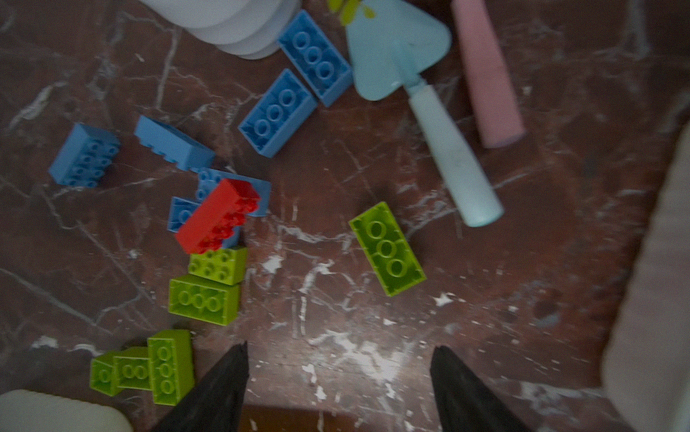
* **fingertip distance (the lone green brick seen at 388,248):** 112 millimeters.
